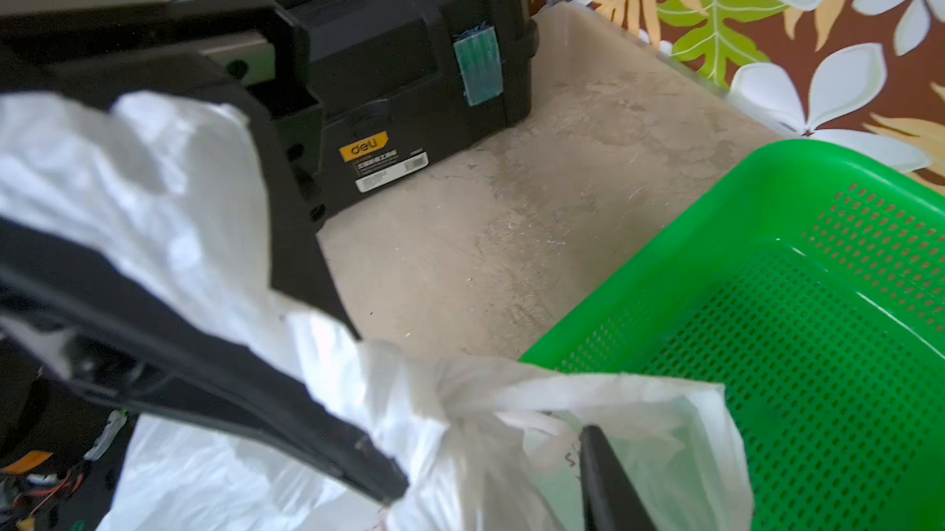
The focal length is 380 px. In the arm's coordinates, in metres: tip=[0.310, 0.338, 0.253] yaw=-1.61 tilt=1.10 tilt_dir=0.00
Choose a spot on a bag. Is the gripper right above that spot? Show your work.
Bag: at (140, 175)
Going straight down, the gripper lands at: (546, 505)
Error right in the picture ≈ -0.047 m
Error up in the picture ≈ 0.019 m
Picture right, in the arm's axes = (cos(yaw), sin(yaw)) = (cos(-1.61), sin(-1.61)) = (-0.039, -0.999)
Picture up, in the arm's axes = (-sin(yaw), cos(yaw)) = (0.999, -0.039)
Move = error right × picture right + error up × picture up = -0.047 × (-0.039, -0.999) + 0.019 × (0.999, -0.039) = (0.021, 0.046) m
New position = tip + move = (0.310, 0.338) + (0.021, 0.046) = (0.331, 0.384) m
Length of the move = √(0.021² + 0.046²) = 0.051 m
Lined up (within 0.02 m)? 0.051 ≥ 0.02, so no
